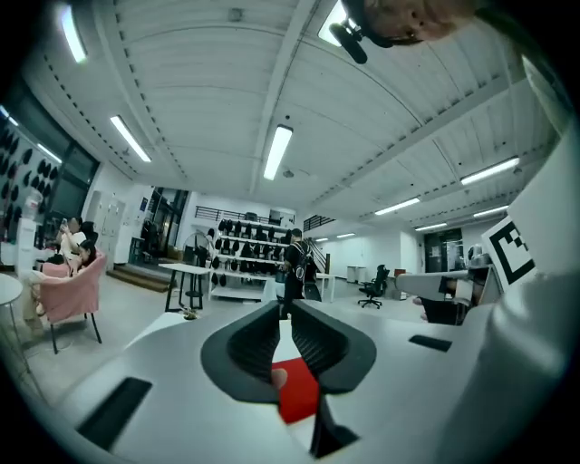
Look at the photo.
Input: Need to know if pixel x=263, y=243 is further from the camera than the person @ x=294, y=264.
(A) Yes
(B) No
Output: A
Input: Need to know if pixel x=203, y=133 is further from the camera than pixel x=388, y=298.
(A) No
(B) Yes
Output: A
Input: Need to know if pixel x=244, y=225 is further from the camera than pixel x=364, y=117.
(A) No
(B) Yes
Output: B
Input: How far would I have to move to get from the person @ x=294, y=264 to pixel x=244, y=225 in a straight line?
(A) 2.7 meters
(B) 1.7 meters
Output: B
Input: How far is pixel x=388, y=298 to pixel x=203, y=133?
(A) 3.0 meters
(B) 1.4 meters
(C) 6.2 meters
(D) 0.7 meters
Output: C
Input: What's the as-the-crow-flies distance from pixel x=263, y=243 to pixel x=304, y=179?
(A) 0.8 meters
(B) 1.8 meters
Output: B
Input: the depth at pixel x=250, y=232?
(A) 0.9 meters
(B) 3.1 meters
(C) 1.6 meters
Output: B
